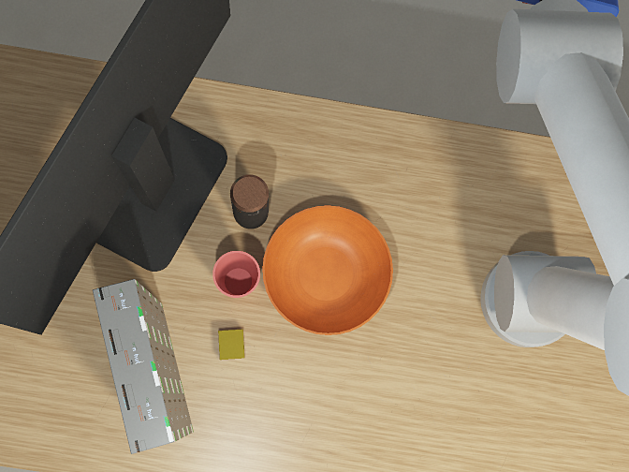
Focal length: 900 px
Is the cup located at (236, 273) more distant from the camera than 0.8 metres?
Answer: Yes
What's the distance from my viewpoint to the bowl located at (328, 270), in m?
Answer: 1.35 metres
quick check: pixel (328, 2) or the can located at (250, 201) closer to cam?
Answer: The can located at (250, 201)
